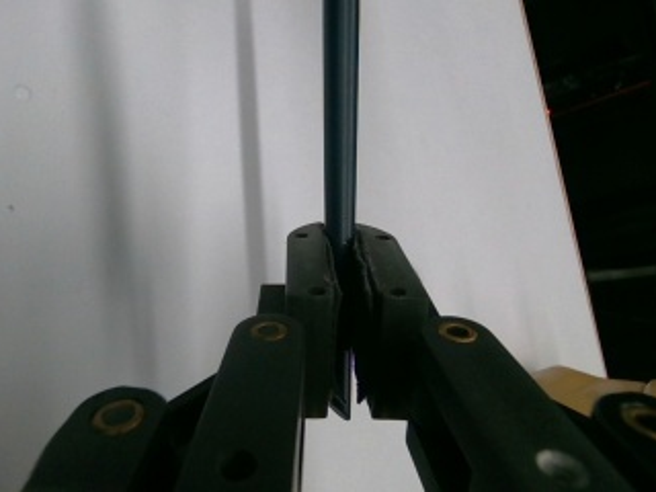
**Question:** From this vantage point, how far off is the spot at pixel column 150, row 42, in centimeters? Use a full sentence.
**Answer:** The camera is separated from the spot at pixel column 150, row 42 by 13.3 cm.

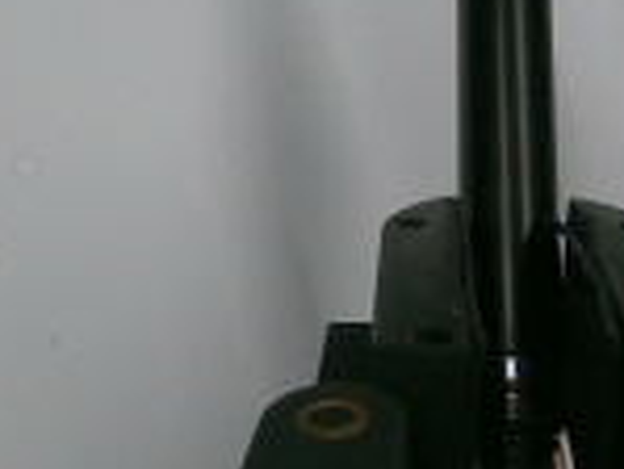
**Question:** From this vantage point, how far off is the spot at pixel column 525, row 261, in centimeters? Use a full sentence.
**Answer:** The camera is separated from the spot at pixel column 525, row 261 by 9.0 cm.

